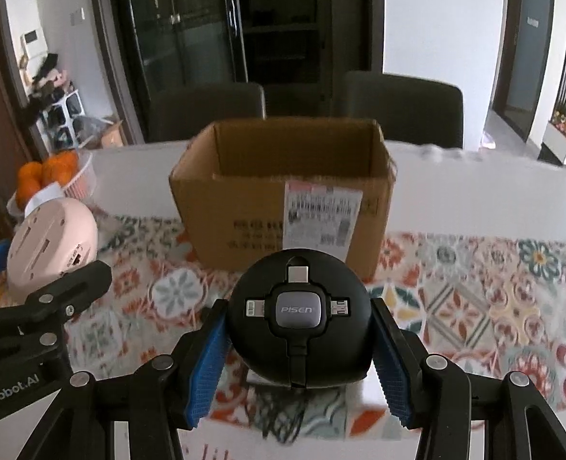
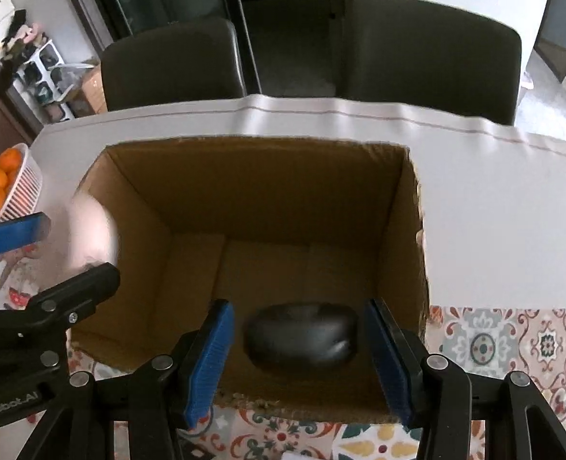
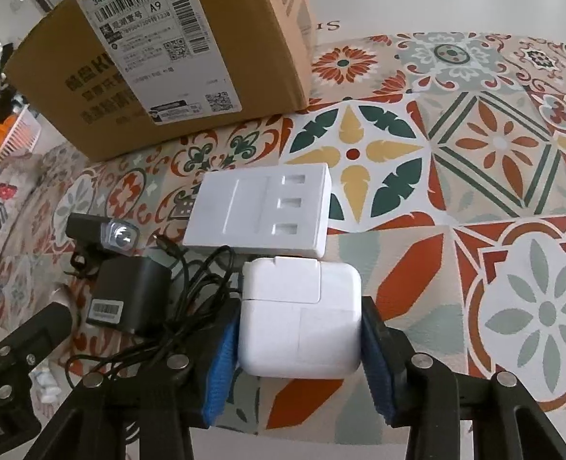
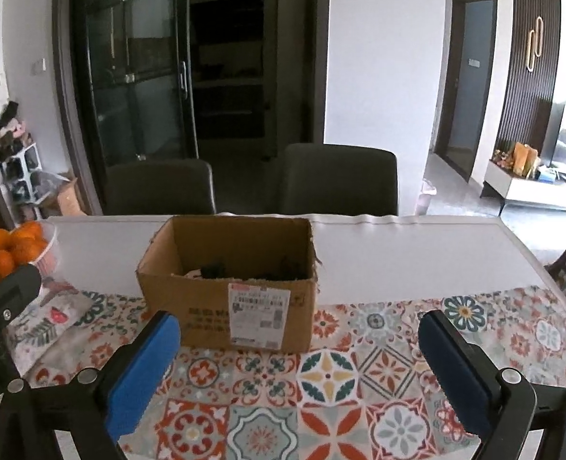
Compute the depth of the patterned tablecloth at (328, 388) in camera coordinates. 38 centimetres
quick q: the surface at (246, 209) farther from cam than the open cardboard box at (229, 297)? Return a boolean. true
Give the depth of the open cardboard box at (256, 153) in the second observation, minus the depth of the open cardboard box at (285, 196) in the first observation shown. -10 centimetres
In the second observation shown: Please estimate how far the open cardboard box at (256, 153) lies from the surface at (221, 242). 15 centimetres
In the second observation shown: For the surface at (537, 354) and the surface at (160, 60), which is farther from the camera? the surface at (160, 60)
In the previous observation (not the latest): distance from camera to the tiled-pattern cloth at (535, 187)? 12 centimetres
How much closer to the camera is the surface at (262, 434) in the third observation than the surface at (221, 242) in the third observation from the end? 20 centimetres
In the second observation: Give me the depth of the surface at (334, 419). 10 centimetres
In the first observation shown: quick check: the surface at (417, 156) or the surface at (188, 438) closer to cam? the surface at (188, 438)
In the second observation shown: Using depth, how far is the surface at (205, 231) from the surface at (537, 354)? 39 centimetres
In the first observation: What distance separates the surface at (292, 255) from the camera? 11 centimetres
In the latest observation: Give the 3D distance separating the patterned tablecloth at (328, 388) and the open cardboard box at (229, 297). 19 centimetres
